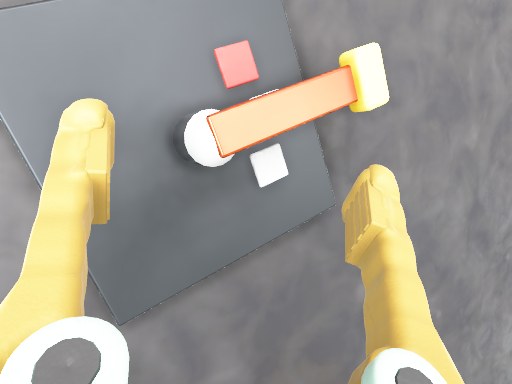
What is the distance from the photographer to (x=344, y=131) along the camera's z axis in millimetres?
238

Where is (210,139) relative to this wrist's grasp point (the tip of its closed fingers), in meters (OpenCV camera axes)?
(-0.016, -0.013, 0.017)

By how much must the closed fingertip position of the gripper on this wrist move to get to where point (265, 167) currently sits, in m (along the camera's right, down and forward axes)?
(0.012, -0.003, 0.060)

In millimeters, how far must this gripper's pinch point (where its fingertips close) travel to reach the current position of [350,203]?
51

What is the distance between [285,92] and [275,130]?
20 mm

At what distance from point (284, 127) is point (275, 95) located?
0.056ft

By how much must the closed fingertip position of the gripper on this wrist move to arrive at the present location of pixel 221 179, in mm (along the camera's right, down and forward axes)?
(-14, 5, 52)

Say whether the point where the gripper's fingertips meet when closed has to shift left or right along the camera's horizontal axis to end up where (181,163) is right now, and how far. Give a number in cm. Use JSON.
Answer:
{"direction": "left", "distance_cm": 3.5}

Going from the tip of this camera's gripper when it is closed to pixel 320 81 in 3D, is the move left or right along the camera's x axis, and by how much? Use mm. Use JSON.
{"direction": "right", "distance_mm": 42}

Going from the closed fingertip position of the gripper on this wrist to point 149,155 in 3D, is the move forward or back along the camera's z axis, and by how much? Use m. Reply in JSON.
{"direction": "forward", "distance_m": 0.032}

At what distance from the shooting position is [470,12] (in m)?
0.28

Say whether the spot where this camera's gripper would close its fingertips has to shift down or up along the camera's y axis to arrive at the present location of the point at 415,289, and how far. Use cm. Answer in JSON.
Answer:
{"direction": "down", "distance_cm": 4.0}

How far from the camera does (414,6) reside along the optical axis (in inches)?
9.89

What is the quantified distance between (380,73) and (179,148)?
0.12 m

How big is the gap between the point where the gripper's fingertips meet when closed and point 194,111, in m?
0.06

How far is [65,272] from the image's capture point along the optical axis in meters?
0.07

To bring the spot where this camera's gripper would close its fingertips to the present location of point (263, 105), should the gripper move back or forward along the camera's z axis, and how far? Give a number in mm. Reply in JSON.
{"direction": "forward", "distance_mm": 25}

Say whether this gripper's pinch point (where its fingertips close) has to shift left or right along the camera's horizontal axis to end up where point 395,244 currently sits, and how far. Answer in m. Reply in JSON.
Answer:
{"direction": "right", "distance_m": 0.052}

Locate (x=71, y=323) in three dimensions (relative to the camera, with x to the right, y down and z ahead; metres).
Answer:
(-0.032, 0.023, 0.055)

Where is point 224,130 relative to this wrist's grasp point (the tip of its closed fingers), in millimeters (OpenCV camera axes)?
(-9, -17, 18)
